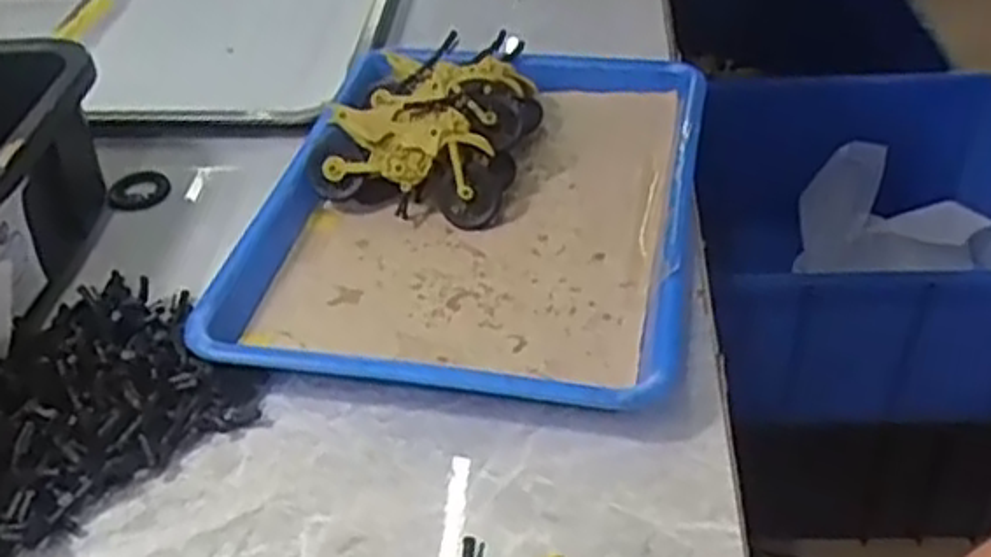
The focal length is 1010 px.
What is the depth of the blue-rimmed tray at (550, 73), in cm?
60.6
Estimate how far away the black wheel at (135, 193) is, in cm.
66.3
